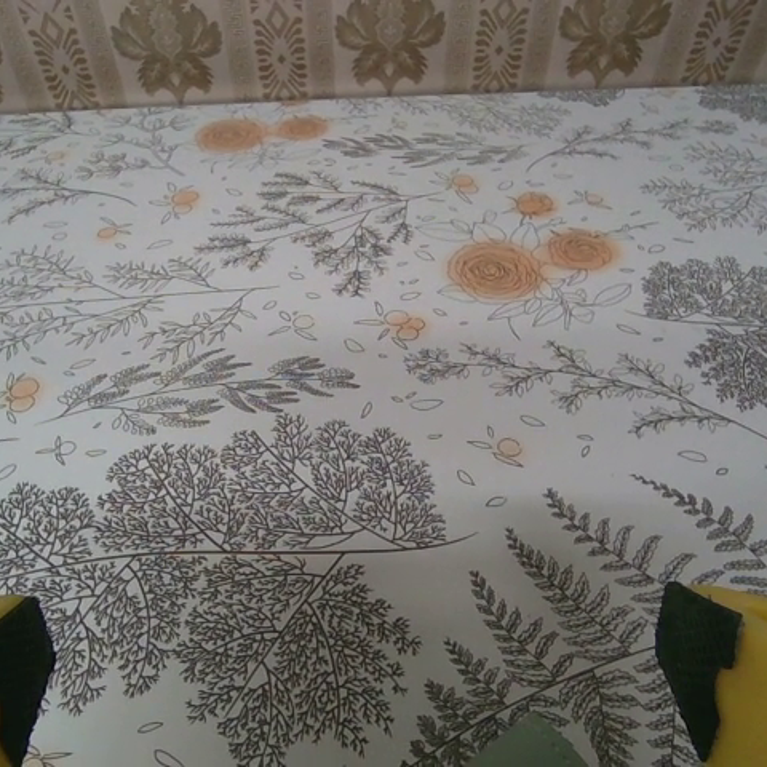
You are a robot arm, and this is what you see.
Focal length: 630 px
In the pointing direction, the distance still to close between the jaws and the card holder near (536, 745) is 26 mm.
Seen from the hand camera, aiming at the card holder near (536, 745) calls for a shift down.
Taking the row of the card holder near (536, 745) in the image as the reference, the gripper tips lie above it.
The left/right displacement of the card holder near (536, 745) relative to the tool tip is 44 mm right.
